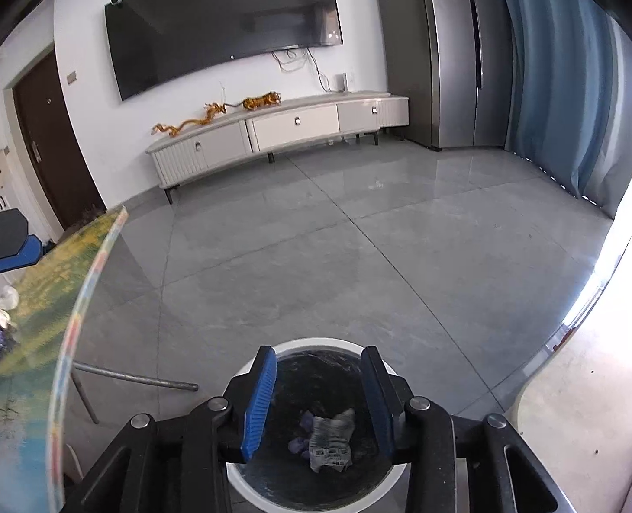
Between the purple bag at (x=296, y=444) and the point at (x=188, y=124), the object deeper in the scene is the point at (x=188, y=124).
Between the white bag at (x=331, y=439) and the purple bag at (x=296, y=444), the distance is 0.06 m.
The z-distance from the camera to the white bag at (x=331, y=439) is 0.38 m.
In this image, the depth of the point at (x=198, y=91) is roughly 1.43 m.
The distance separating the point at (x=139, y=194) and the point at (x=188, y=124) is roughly 0.65 m.
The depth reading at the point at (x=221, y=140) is 1.46 m.
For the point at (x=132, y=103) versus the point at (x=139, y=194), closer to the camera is the point at (x=132, y=103).
